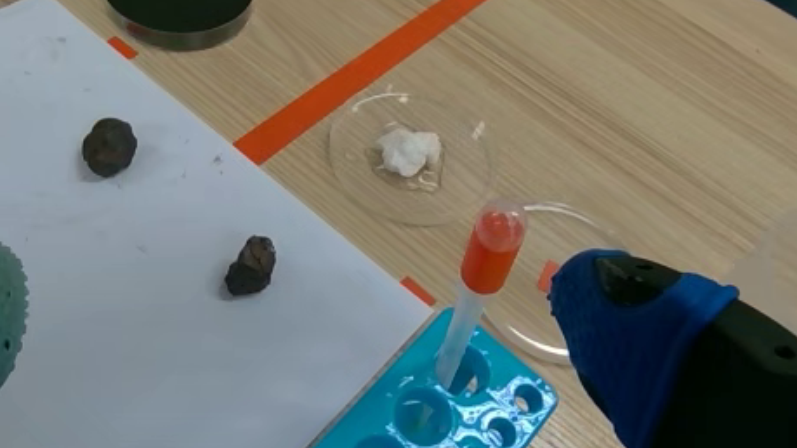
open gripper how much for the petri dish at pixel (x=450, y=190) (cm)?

About 9.3 centimeters.

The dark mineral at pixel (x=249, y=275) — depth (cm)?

Estimated at 30.6 centimeters.

